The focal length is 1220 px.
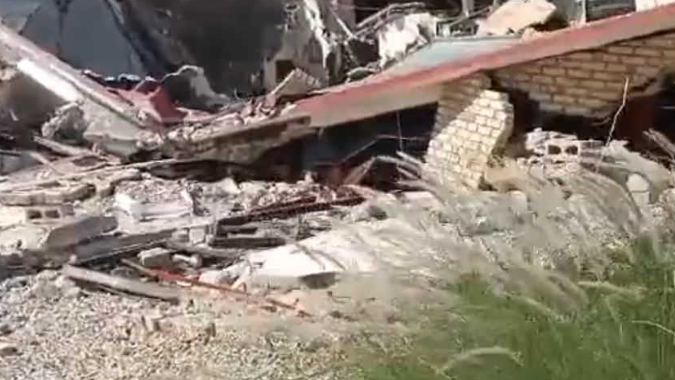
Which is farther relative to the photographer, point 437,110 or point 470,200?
point 437,110

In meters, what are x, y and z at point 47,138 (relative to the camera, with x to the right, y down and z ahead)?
(-3.77, -0.67, 15.69)

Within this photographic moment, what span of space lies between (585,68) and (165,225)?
4121mm

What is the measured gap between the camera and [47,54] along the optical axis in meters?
16.9

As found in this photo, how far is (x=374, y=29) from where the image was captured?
1933 cm

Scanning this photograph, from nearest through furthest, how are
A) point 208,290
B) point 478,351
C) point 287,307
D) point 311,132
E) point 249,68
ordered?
point 478,351
point 287,307
point 208,290
point 311,132
point 249,68

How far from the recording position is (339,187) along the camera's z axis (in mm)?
12389

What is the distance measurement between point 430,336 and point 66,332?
13.1ft

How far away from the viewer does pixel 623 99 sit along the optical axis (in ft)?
36.5

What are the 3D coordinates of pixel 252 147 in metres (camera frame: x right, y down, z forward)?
(-0.96, -0.48, 13.73)

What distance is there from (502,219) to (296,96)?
10.2 meters

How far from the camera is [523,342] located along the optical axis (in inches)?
172

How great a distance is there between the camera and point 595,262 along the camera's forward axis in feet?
15.9

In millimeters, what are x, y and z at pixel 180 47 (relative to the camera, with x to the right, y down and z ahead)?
(-2477, -2249, 19178)

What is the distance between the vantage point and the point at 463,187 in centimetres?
543

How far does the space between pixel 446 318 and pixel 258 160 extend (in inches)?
370

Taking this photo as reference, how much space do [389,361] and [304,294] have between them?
2.43m

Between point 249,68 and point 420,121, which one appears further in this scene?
point 249,68

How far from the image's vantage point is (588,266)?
4827 mm

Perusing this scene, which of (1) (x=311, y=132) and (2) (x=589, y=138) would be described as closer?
(2) (x=589, y=138)

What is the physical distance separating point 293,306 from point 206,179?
8009mm

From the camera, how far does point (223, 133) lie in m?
13.7

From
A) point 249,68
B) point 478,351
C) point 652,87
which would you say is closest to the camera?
point 478,351
